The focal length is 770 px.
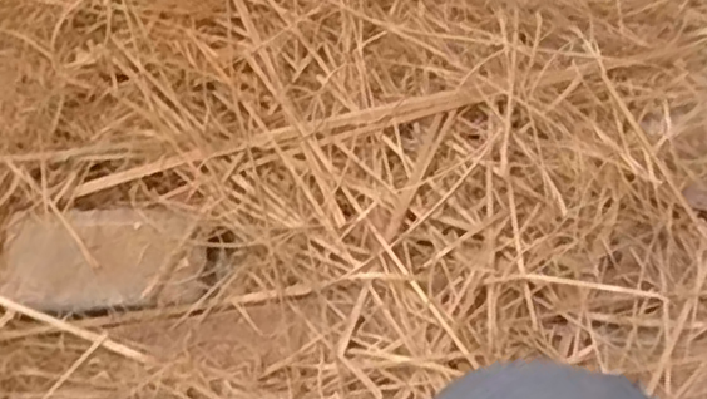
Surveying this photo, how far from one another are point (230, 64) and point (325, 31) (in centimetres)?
11.6

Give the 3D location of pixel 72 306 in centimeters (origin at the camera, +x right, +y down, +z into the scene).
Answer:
(-28.4, 10.8, 76.4)

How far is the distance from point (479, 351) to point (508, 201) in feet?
0.546

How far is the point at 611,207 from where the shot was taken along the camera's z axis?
0.805 metres

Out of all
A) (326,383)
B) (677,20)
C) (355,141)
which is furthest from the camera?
(677,20)

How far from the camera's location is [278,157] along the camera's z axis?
2.633ft

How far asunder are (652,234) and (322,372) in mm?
362

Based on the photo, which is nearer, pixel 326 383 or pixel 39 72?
pixel 326 383

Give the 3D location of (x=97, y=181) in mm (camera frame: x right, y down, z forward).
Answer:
(-269, -19, 799)

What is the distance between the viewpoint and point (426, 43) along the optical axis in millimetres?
845

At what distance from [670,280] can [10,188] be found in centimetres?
68.3

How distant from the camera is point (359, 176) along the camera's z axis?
814 mm

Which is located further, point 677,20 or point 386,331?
point 677,20

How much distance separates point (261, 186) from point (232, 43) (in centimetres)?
17.8

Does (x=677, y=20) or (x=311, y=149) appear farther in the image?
(x=677, y=20)

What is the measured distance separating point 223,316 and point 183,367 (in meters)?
0.064

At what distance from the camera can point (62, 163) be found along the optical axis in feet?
2.676

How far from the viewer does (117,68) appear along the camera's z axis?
84.9 centimetres

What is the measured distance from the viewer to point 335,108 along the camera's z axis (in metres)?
0.841

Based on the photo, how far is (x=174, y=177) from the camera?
81.7cm

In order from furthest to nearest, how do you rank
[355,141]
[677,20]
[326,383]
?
[677,20]
[355,141]
[326,383]

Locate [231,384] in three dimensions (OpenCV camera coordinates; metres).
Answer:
(-0.118, 0.179, 0.740)

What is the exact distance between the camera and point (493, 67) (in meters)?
0.887
